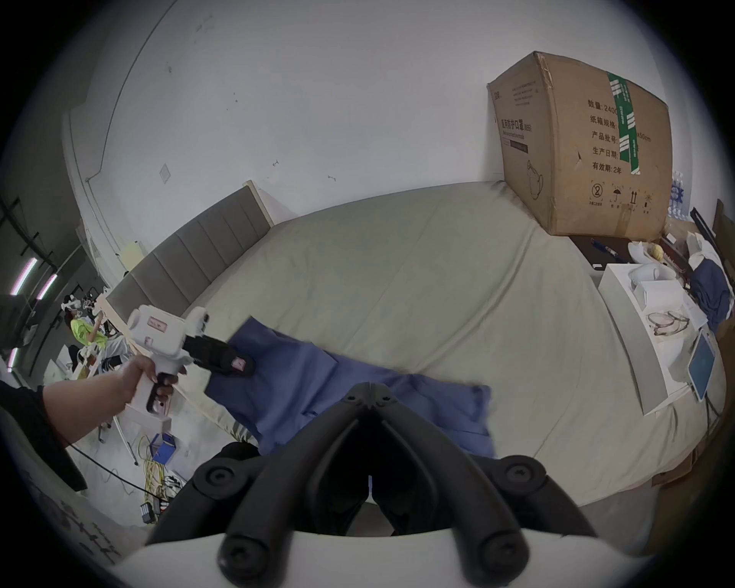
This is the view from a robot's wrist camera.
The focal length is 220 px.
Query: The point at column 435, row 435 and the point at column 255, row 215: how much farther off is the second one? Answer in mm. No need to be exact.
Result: Just about 1235 millimeters.
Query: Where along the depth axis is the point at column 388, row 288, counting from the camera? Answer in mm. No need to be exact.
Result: Looks like 481 millimeters.
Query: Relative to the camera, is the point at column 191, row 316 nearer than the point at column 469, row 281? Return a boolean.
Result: True
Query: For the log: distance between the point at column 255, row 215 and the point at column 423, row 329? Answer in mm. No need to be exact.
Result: It's about 1397 millimeters.
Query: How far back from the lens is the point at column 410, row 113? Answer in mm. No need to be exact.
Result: That's 786 millimeters.
